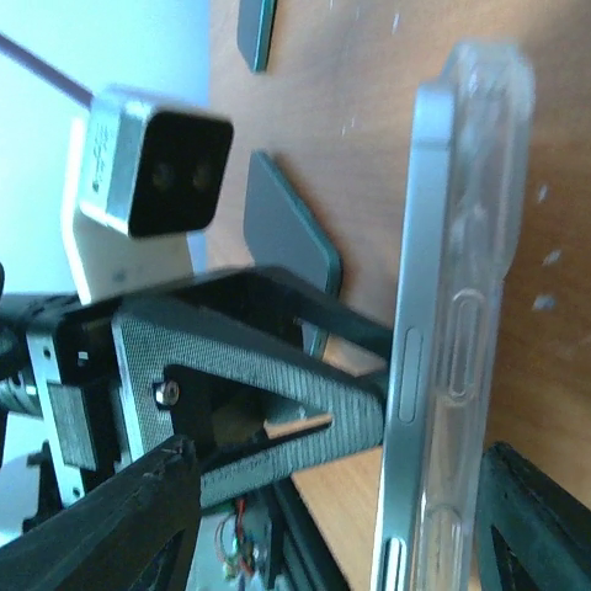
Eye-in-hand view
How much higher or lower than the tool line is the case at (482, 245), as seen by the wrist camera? Moving 0.040 m up aligns it.
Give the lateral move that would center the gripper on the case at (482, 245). Maybe 0.025 m to the right.
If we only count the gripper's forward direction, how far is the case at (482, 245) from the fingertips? 0.012 m forward.
